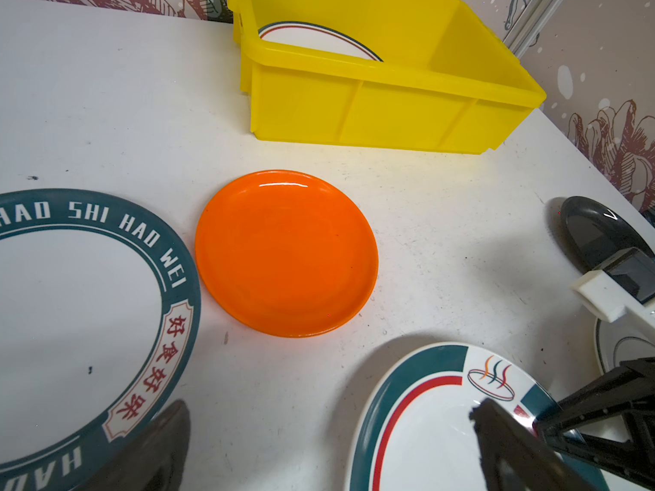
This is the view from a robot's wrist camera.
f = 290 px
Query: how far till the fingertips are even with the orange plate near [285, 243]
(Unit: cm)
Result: I'd say 16.7 cm.
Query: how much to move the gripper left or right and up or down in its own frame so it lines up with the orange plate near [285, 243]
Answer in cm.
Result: It's 4.0 cm left and 2.4 cm down.
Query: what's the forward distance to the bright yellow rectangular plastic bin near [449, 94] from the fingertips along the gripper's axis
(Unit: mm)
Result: 294 mm along the approach axis.
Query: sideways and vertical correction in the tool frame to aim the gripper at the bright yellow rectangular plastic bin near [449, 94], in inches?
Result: It's 5.1 in right and 3.3 in up.
